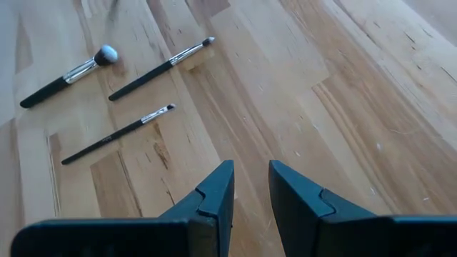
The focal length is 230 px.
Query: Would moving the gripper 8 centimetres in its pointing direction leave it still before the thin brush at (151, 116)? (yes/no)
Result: Yes
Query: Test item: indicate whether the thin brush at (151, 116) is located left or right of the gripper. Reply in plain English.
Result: To bring the tool in line with the thin brush at (151, 116), nudge it left.
